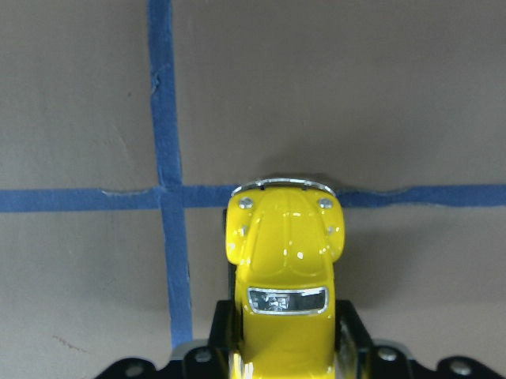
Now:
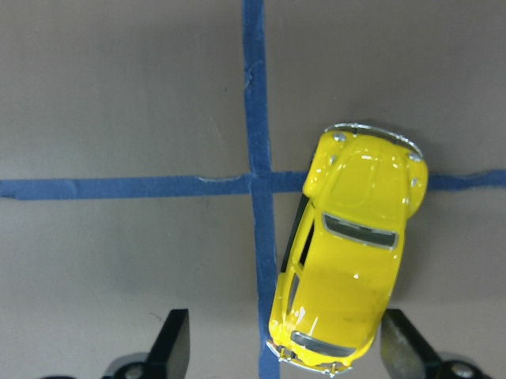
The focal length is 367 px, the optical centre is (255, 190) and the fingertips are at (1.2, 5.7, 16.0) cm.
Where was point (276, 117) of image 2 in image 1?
[187, 126]
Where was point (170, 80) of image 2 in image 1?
[65, 82]
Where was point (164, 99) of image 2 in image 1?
[59, 103]
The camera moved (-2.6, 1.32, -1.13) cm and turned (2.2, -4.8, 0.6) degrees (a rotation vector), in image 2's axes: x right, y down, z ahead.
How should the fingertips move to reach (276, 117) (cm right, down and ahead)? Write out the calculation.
In image 1: (187, 126)
Lens distortion: small
Without the rotation = (187, 126) rotated by (-2.2, 4.8, -0.6) degrees = (218, 142)
Shift in x = 218 - 276 = -58 px
Pixels from centre = 218 - 255 = -37 px
Depth = (focal length · move right - pixels from centre · move ahead) / shift = (367 · (-2.6) - (-37) · (-1.13)) / (-58) = (-954.2 - 41.81) / (-58) = -996.01 / (-58) = 17.2 cm
Right of the camera = (x - centre x) · depth / focal length = (276 - 255) · 17.2 / 367 = 1.0 cm
Down from the camera = (y - centre y) · depth / focal length = (117 - 190) · 17.2 / 367 = -3.4 cm
From the fingertips = (right, down, depth) - fingertips = (1.0, -3.4, 17.2) - (1.2, 5.7, 16.0) = (-0.2, -9.1, 1.2) cm
Between the fingers? no
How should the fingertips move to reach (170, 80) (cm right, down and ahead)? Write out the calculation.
In image 1: (65, 82)
Lens distortion: small
Without the rotation = (65, 82) rotated by (-2.2, 4.8, -0.6) degrees = (103, 103)
Shift in x = 103 - 170 = -67 px
Pixels from centre = 103 - 255 = -152 px
Depth = (focal length · move right - pixels from centre · move ahead) / shift = (367 · (-2.6) - (-152) · (-1.13)) / (-67) = (-954.2 - 171.76) / (-67) = -1125.96 / (-67) = 16.8 cm
Right of the camera = (x - centre x) · depth / focal length = (170 - 255) · 16.8 / 367 = -3.9 cm
Down from the camera = (y - centre y) · depth / focal length = (80 - 190) · 16.8 / 367 = -5.0 cm
From the fingertips = (right, down, depth) - fingertips = (-3.9, -5.0, 16.8) - (1.2, 5.7, 16.0) = (-5.1, -10.7, 0.8) cm
Between the fingers? no
